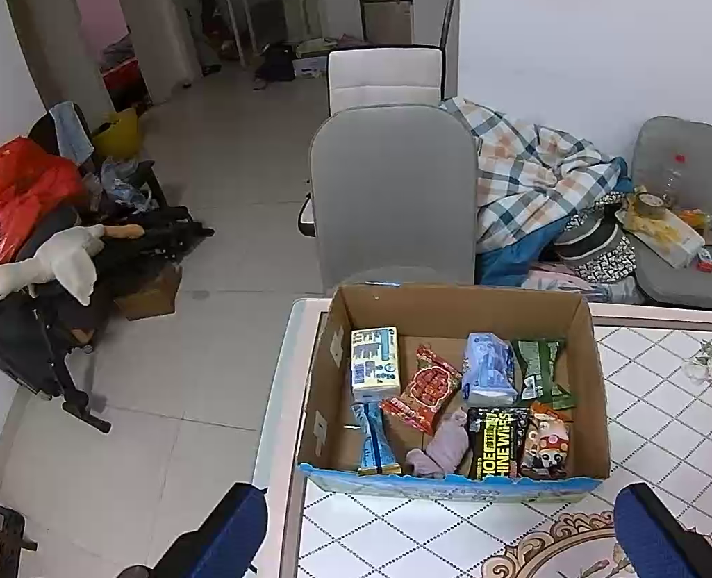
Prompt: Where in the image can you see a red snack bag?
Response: x=428, y=386

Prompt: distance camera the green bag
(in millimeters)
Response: 483 mm

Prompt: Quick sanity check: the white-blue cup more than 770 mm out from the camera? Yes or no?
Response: white-blue cup not found

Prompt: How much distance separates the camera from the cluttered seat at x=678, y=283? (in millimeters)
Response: 944 mm

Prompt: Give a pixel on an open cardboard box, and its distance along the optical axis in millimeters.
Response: x=359, y=306, 586 mm

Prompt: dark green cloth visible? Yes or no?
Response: no

